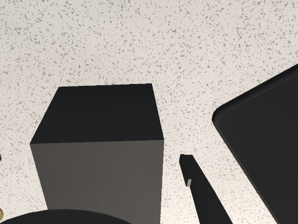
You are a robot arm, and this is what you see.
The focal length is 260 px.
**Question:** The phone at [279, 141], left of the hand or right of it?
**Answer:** Right

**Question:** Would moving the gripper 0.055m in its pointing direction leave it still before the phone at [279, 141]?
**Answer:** Nope

